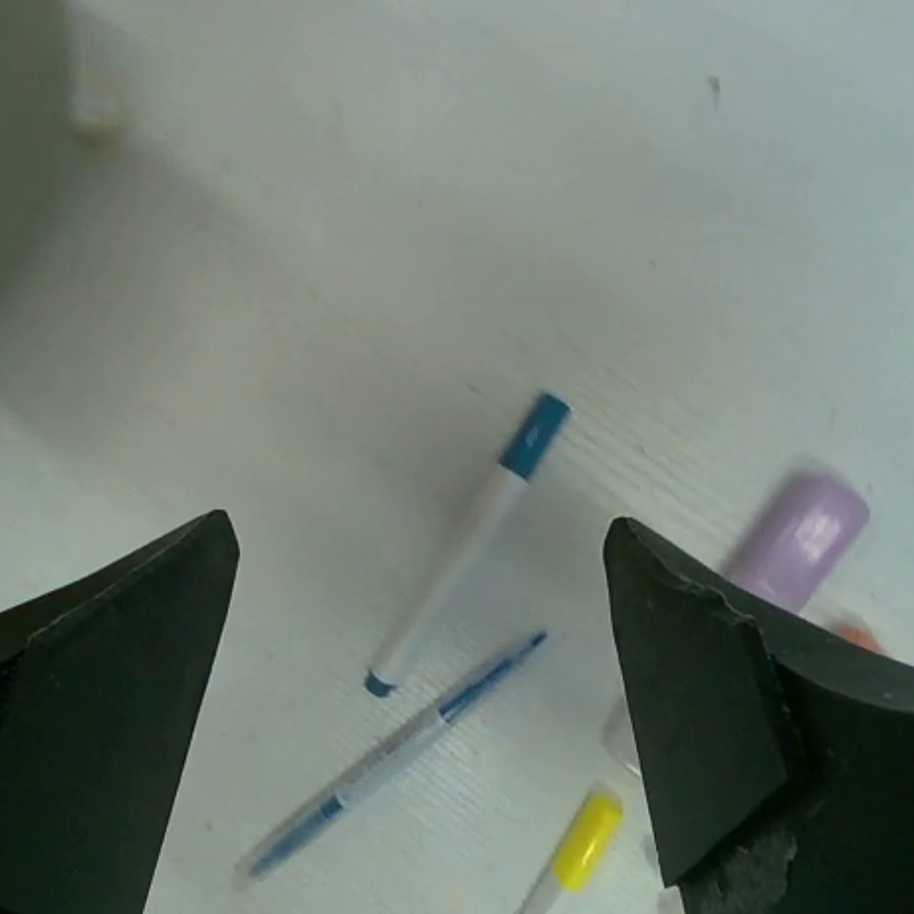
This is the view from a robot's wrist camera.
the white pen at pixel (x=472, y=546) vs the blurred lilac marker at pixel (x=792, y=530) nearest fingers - The white pen
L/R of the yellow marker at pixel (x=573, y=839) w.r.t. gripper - Right
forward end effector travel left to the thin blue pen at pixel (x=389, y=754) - 0.010 meters
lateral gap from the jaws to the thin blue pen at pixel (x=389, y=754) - Left 0.016 meters
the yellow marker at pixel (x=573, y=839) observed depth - 0.270 meters
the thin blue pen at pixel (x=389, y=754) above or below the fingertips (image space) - Below
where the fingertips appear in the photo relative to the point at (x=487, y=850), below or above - Above
